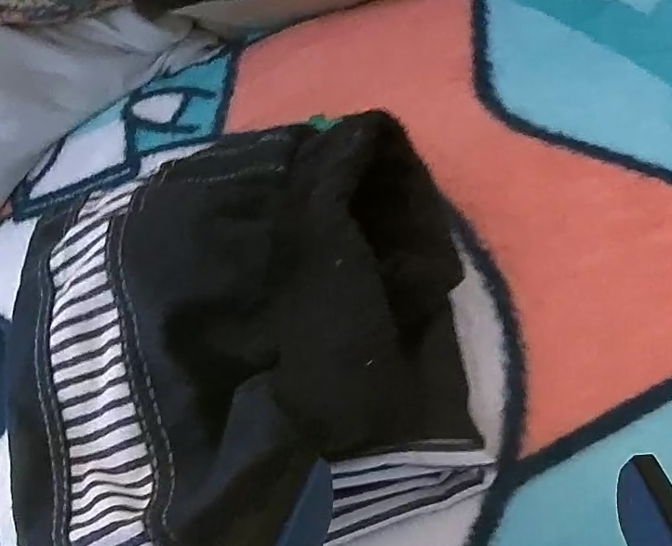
Seen from the camera, of the surface at (x=202, y=238) and the surface at (x=61, y=21) the further one is the surface at (x=61, y=21).
From the lens, the surface at (x=110, y=381) is about 16.7 cm away.
Of the surface at (x=122, y=71) and the surface at (x=501, y=542), the one sitting further away is the surface at (x=122, y=71).
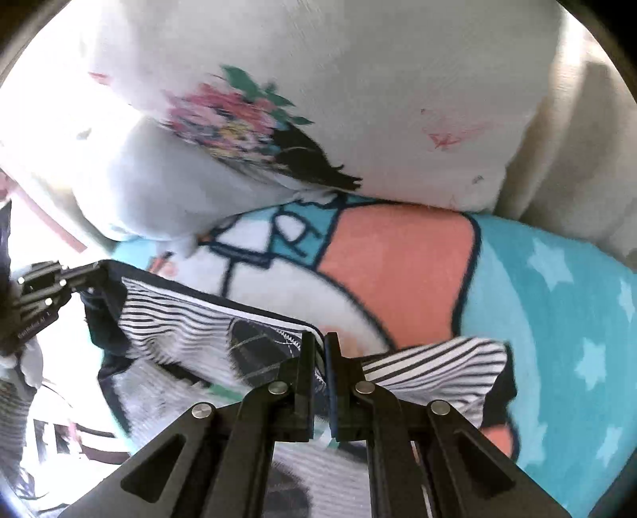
Seen from the camera, of the surface at (x=251, y=407) and the surface at (x=506, y=323) the further one is the surface at (x=506, y=323).
From the lens, the surface at (x=472, y=244) is about 18.5 cm away.
Of the surface at (x=507, y=375) and the surface at (x=293, y=242), the one sitting further away is the surface at (x=293, y=242).
